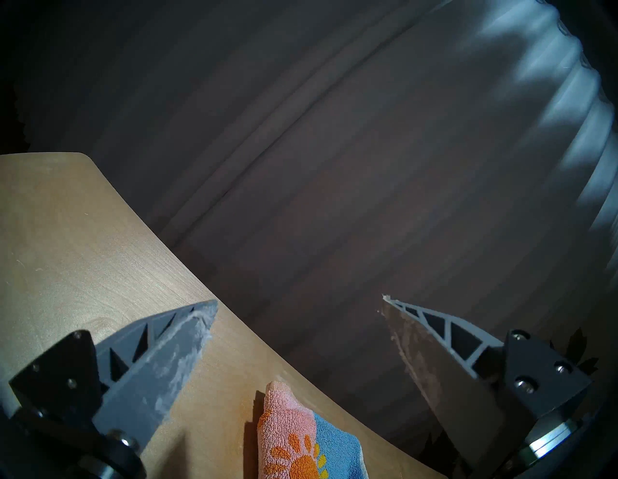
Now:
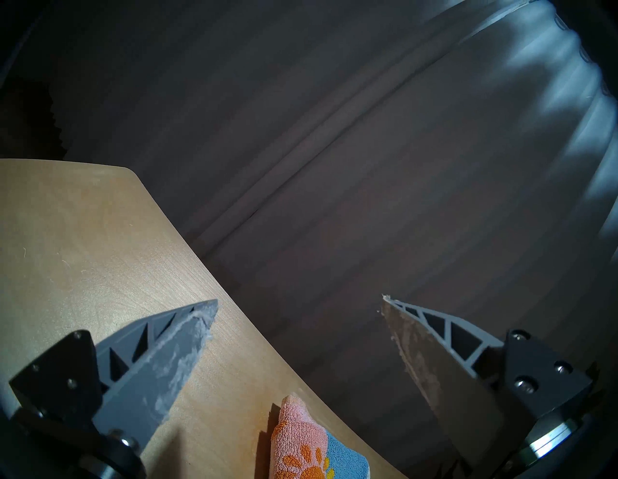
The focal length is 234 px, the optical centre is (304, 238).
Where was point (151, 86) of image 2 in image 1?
[110, 67]
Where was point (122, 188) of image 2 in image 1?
[76, 175]
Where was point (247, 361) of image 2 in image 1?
[226, 349]
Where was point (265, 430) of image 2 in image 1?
[250, 420]
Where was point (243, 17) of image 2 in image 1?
out of view
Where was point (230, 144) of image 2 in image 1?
[195, 120]
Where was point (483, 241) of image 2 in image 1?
[459, 211]
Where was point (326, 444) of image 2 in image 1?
[315, 430]
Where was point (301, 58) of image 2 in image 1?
[267, 27]
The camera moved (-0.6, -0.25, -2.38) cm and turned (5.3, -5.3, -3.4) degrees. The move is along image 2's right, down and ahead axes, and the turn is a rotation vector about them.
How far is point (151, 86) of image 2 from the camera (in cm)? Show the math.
Match in image 1: (110, 67)
Lens distortion: too large to triangulate
Depth ≈ 89.4 cm
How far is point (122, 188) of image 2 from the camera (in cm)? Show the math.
Match in image 1: (76, 175)
Lens distortion: too large to triangulate
Depth ≈ 34.5 cm
